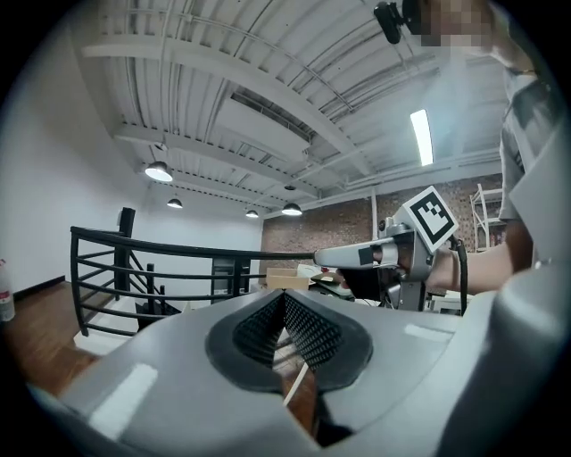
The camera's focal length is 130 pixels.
From where the camera is, is point <270, 196> the more distant one compared to point <313, 191>? Answer: yes
What's the distance between point <187, 262> and point <315, 209>? I need it in m. No need to be exact. Answer: about 5.6 metres
Quick one: depth of point <187, 262>? I need it in m. No need to be exact. Answer: about 4.8 metres
